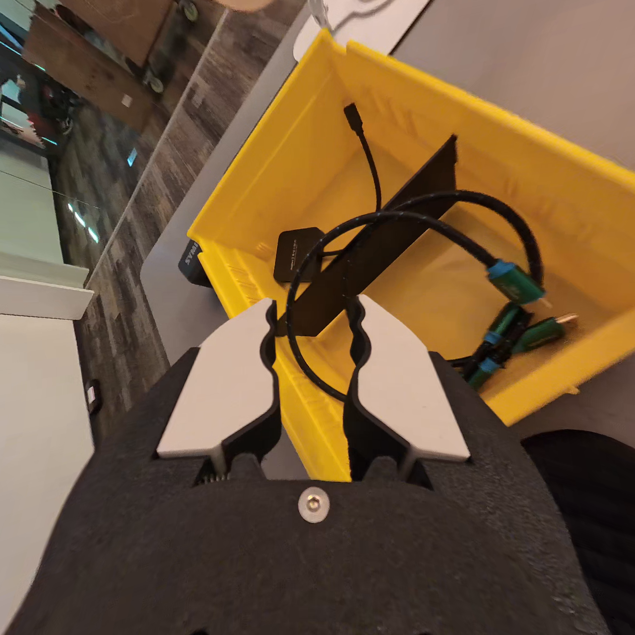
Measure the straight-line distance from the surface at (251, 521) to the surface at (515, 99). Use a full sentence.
In the real scene, the surface at (251, 521) and the surface at (515, 99) are separated by 0.330 m, point to point.
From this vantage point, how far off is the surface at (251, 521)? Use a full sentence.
The surface at (251, 521) lies at roughly 0.047 m from the camera.
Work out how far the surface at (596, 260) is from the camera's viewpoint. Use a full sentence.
The camera is separated from the surface at (596, 260) by 0.150 m.
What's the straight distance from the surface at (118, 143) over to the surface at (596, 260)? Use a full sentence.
As the crow flies, the surface at (118, 143) to the surface at (596, 260) is 3.911 m.
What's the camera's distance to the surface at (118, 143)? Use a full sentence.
From the lens, the surface at (118, 143) is about 2.800 m away.
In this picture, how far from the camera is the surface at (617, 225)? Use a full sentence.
From the lens, the surface at (617, 225) is about 0.123 m away.
